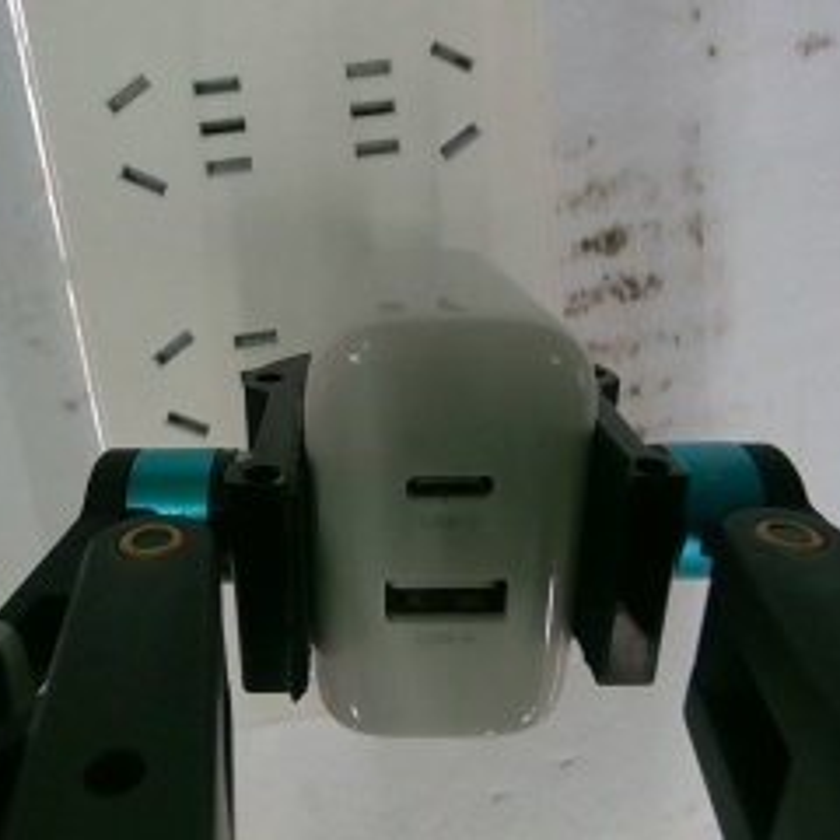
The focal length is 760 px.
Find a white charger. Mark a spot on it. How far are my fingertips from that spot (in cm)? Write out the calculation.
Where the fingertips would meet: pixel (409, 463), depth ≈ 11.2 cm
White charger: pixel (449, 400), depth ≈ 8.4 cm
Forward = object depth − fingertip depth = 8.4 − 11.2 = -2.8 cm
Right of the fingertips ≈ 0.2 cm
Down from the fingertips ≈ -0.9 cm
Straight-line distance = √(forward² + right² + down²) = √((-2.8)² + 0.2² + (-0.9)²) = 2.9 cm
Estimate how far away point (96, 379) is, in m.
0.132
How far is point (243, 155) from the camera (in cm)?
12.6
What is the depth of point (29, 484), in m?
0.163
